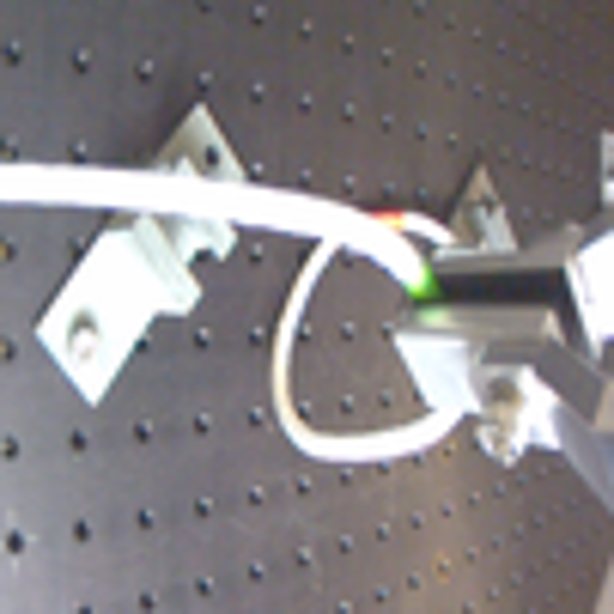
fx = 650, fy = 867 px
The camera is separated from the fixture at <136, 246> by 207 mm.
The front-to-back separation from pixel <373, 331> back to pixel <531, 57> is 87 mm.
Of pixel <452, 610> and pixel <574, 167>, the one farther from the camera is pixel <574, 167>.
